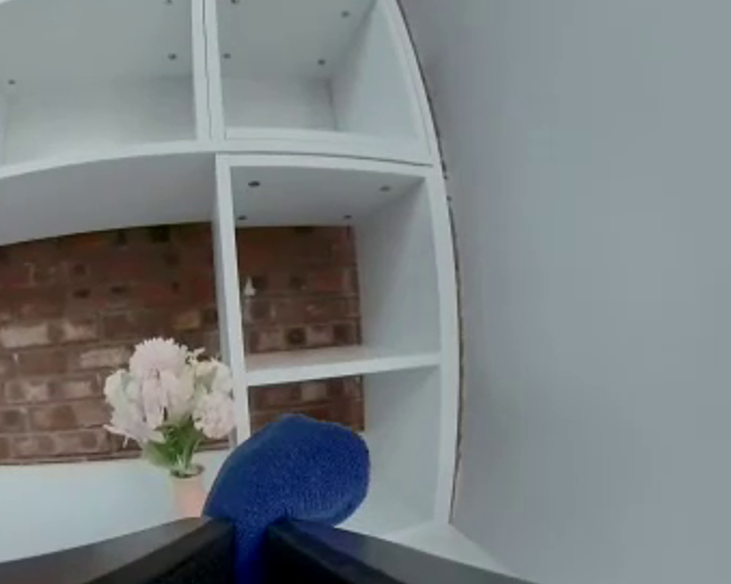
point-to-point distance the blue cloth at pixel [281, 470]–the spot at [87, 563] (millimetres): 69
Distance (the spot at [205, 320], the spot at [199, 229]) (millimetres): 184
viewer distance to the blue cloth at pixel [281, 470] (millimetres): 98
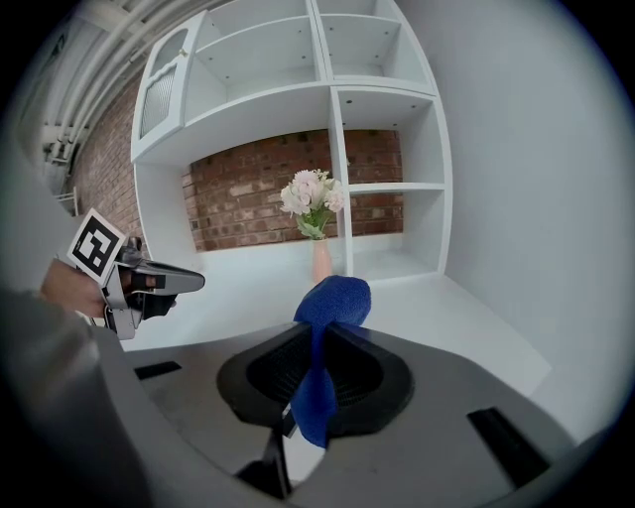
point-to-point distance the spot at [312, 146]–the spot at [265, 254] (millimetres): 490
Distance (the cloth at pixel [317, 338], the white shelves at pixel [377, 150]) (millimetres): 700
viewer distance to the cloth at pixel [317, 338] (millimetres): 99
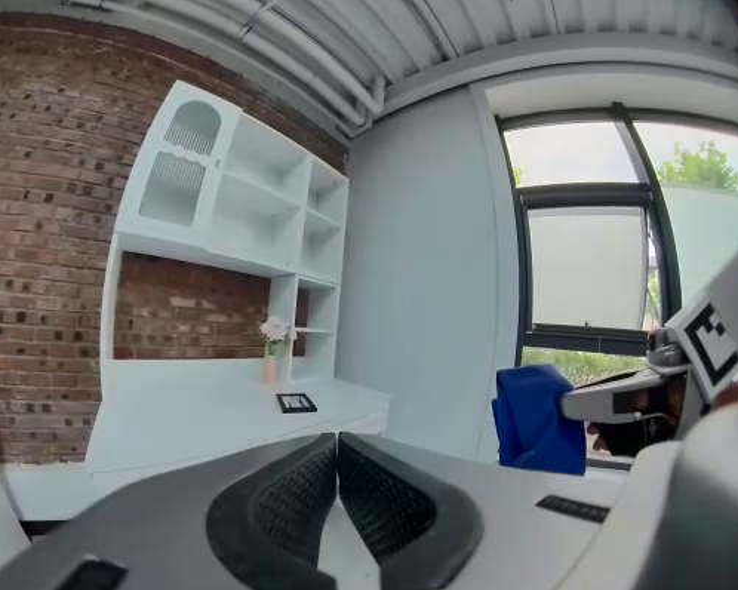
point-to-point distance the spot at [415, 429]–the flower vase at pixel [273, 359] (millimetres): 847
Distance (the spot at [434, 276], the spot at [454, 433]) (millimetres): 821
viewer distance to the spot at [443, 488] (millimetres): 53
